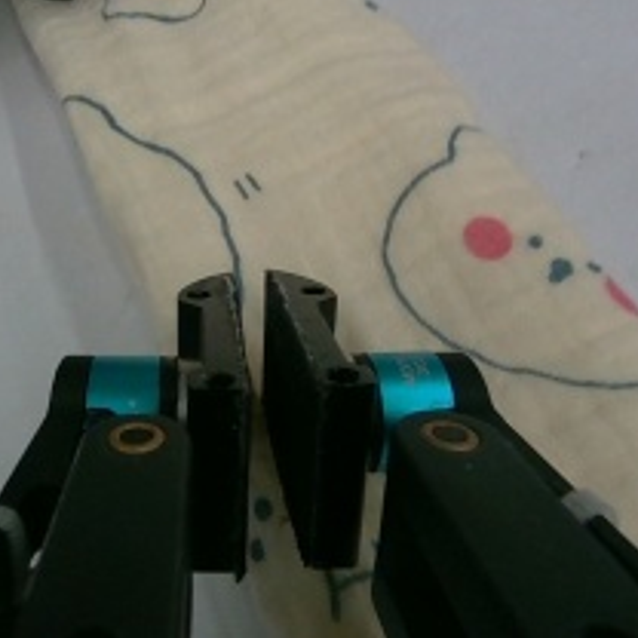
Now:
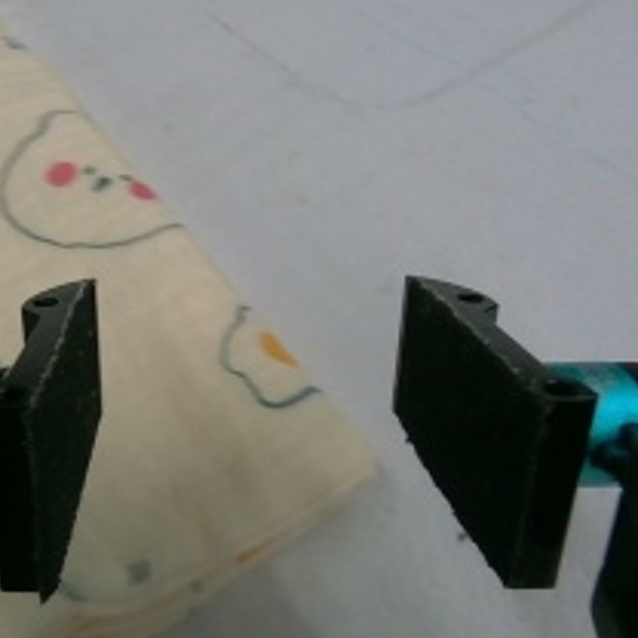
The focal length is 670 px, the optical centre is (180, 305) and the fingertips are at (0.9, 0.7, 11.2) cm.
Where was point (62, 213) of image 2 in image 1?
[496, 309]
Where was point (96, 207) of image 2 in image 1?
[555, 310]
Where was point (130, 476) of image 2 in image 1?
out of view
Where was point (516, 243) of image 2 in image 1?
out of view
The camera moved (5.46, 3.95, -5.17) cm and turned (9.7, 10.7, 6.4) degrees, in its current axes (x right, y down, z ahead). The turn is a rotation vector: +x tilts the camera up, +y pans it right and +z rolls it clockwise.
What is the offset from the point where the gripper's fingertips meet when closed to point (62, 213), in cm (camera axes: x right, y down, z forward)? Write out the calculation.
Same point in image 1: (496, 309)
Lens distortion: small
Without the rotation = (496, 309) rotated by (-9.7, -10.7, -6.4) degrees = (361, 393)
Disparity in x = 361 - 62 = 299 px
Pixels from centre = 361 - 180 = 181 px
Depth = (focal length * move right - pixels from centre * move ahead) / disparity = (670 * 5.46 - 181 * (-5.17)) / 299 = (3658.2 - (-935.77)) / 299 = 4593.97 / 299 = 15.4 cm
Right of the camera = (x - centre x) * depth / focal length = (62 - 180) * 15.4 / 670 = -2.7 cm
Down from the camera = (y - centre y) * depth / focal length = (213 - 305) * 15.4 / 670 = -2.1 cm
Offset = (right, down, depth) - fingertips = (-2.7, -2.1, 15.4) - (0.9, 0.7, 11.2) = (-3.6, -2.8, 4.2) cm
Between the fingers? no
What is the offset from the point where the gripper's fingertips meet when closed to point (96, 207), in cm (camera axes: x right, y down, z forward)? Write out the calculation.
Same point in image 1: (555, 310)
Lens distortion: small
Without the rotation = (555, 310) rotated by (-9.7, -10.7, -6.4) degrees = (412, 387)
Disparity in x = 412 - 96 = 316 px
Pixels from centre = 412 - 180 = 232 px
Depth = (focal length * move right - pixels from centre * move ahead) / disparity = (670 * 5.46 - 232 * (-5.17)) / 316 = (3658.2 - (-1199.44)) / 316 = 4857.64 / 316 = 15.4 cm
Right of the camera = (x - centre x) * depth / focal length = (96 - 180) * 15.4 / 670 = -1.9 cm
Down from the camera = (y - centre y) * depth / focal length = (207 - 305) * 15.4 / 670 = -2.3 cm
Offset = (right, down, depth) - fingertips = (-1.9, -2.3, 15.4) - (0.9, 0.7, 11.2) = (-2.8, -3.0, 4.2) cm
Between the fingers? no
